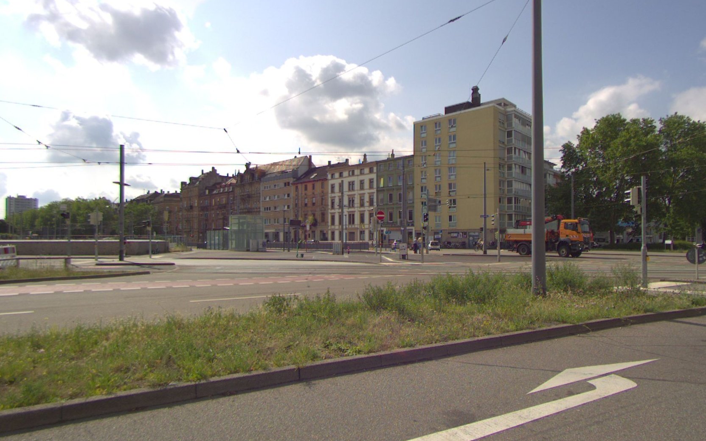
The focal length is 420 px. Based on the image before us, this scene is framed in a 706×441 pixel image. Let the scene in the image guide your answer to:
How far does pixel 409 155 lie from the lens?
80015 millimetres

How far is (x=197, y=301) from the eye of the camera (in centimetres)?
943

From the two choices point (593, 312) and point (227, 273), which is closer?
point (593, 312)

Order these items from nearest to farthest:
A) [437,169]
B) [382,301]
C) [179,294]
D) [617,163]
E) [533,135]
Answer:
[382,301], [533,135], [179,294], [617,163], [437,169]

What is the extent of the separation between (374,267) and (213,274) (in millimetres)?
7824

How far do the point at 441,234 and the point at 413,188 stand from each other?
10.3 m

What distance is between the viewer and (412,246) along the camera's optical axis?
1908 inches

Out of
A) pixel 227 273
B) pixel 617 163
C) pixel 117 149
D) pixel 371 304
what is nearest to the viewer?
pixel 371 304

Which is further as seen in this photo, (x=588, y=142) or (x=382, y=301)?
(x=588, y=142)

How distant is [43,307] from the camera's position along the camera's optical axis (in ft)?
27.4

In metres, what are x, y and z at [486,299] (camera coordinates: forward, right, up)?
(7.57, 2.41, -1.38)

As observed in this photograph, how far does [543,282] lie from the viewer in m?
10.3

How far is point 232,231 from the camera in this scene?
50.9m

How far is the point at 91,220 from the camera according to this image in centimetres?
2761

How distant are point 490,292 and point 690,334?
3291 mm

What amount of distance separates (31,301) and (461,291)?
9213 millimetres

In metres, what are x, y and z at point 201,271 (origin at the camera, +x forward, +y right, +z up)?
(17.55, -6.43, -2.07)

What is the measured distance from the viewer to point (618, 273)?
35.0ft

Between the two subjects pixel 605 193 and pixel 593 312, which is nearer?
pixel 593 312

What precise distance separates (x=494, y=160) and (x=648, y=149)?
20370 mm

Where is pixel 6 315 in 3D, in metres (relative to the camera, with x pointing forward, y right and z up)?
(7.45, -6.35, -1.67)

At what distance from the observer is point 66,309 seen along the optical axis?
8017 millimetres

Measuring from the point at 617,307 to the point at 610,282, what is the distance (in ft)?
9.04
